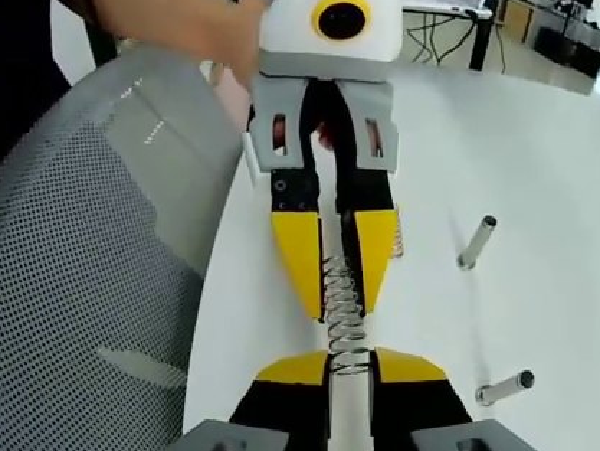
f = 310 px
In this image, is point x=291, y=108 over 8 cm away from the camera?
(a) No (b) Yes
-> b
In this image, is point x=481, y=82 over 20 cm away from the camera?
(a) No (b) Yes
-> b
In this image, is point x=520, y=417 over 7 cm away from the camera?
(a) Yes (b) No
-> a
